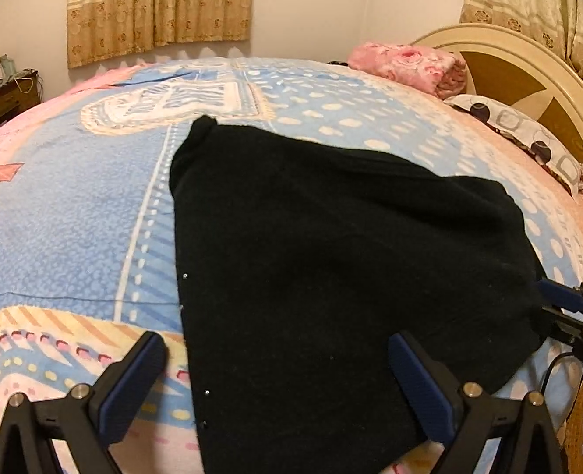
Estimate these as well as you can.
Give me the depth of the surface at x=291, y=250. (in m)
0.109 metres.
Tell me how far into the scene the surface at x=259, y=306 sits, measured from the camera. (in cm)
9.7 centimetres.
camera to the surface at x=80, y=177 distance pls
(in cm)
19.0 centimetres.
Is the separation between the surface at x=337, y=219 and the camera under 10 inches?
Yes.
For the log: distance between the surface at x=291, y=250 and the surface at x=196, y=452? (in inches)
3.6 inches.
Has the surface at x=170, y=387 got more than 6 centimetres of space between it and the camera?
Yes.
